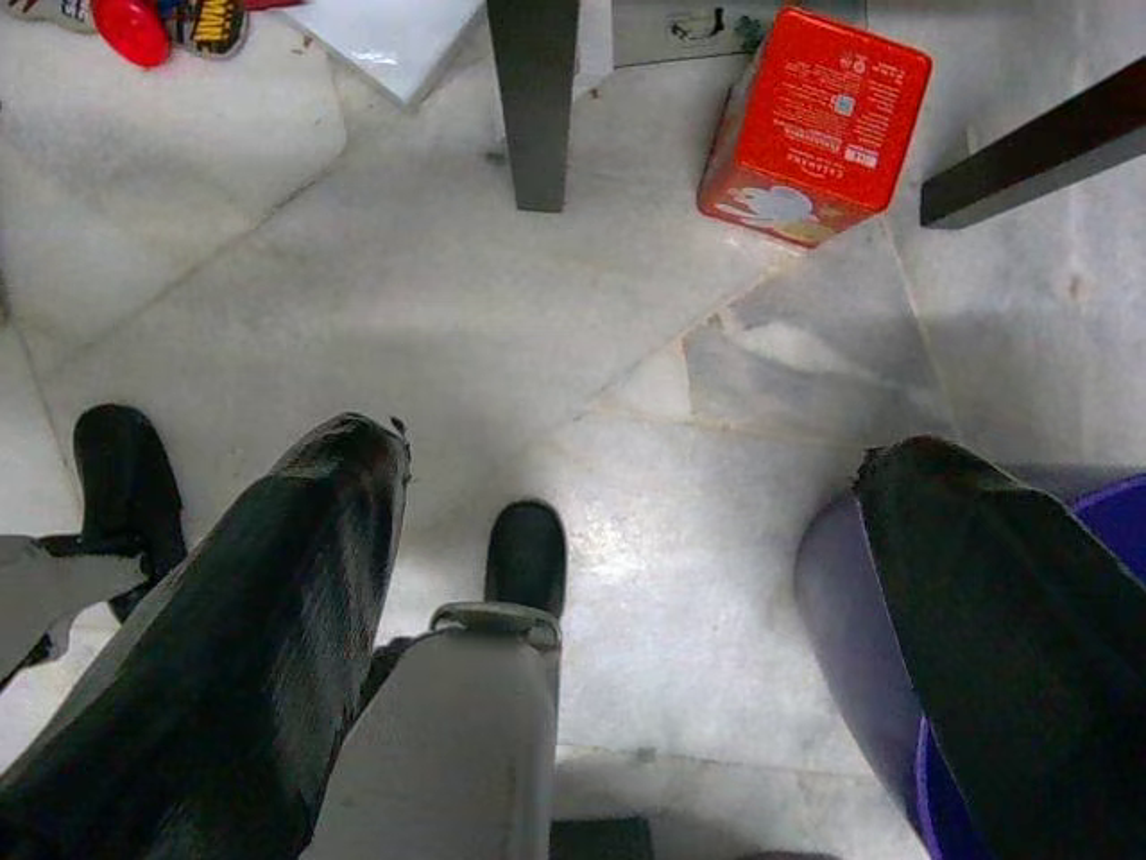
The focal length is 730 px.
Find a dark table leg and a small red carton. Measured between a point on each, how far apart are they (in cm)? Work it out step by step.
Dark table leg: at (1016, 178), depth ≈ 51.8 cm
Small red carton: at (806, 162), depth ≈ 50.9 cm
Offset across the image ≈ 15.4 cm
Depth offset = 51.8 − 50.9 = 0.9 cm
Straight-line distance = √(offset across the image² + depth offset²) = √(15.4² + 0.9²) = 15.4 cm
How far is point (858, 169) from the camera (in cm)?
51.0
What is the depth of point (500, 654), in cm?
25.5
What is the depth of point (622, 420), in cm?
63.5
